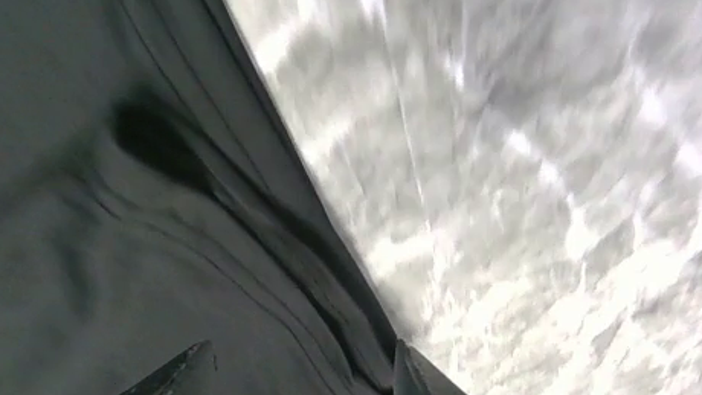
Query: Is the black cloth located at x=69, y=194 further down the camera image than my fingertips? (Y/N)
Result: N
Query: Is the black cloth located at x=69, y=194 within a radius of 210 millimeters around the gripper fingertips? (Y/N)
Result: Y
